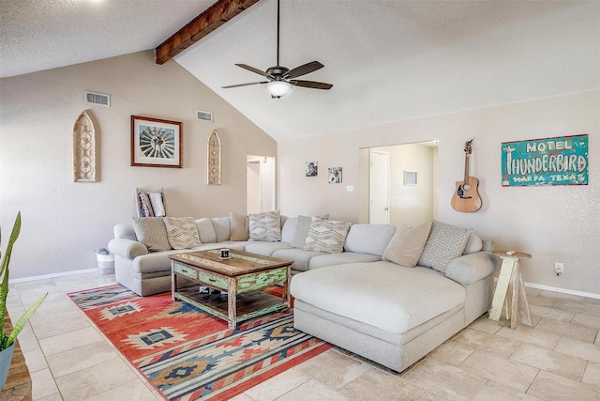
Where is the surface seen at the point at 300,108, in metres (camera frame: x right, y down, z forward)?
(0.01, -1.66, 6.20)

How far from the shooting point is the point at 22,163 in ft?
14.8

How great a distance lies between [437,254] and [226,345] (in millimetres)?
1988

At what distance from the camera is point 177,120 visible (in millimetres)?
5988

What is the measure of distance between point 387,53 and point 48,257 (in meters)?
5.31

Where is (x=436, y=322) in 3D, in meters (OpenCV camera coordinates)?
(0.97, 0.86, 2.43)

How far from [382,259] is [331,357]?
56.2 inches

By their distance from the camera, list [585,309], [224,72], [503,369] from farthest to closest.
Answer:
[224,72], [585,309], [503,369]

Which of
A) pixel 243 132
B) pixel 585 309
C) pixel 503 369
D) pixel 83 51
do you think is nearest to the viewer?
pixel 503 369

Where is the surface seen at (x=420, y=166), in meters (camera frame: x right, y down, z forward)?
(2.83, -0.79, 8.06)

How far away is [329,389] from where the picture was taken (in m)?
2.02

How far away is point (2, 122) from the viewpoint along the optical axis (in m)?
4.39

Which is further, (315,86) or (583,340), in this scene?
(315,86)

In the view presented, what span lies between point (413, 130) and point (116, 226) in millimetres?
4533

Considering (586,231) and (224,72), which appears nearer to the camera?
(586,231)

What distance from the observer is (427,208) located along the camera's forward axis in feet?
27.3

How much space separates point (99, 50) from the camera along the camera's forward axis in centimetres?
462

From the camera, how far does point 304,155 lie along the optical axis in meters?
7.10

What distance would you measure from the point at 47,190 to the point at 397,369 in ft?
16.3

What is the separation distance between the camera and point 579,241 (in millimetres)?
3949

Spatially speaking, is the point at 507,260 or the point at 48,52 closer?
the point at 507,260

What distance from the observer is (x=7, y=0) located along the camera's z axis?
2.62 metres

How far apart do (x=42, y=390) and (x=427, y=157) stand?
320 inches
